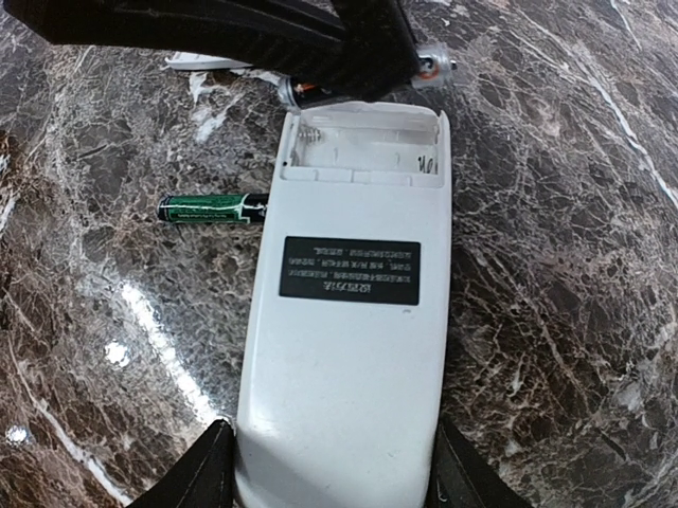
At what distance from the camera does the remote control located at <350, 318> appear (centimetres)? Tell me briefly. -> Around 9.2cm.
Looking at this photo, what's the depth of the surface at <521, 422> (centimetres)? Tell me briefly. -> 9.6cm or so.
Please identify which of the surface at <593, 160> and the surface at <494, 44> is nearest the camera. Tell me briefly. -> I'd say the surface at <593, 160>.
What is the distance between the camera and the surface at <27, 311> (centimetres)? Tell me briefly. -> 12.0cm or so.
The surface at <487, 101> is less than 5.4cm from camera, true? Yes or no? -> No.
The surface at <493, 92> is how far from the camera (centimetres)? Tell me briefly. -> Its depth is about 13.2cm.
